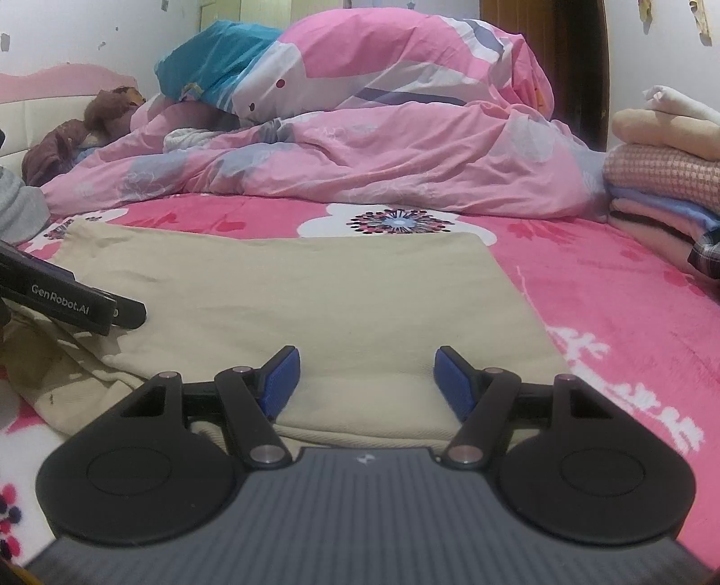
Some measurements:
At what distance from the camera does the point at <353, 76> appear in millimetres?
Roughly 631mm.
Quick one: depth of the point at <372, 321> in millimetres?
Roughly 188mm.
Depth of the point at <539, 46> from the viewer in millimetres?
Roughly 1832mm.
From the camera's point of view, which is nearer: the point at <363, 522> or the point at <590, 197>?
The point at <363, 522>.
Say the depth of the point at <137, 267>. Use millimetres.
Roughly 239mm.
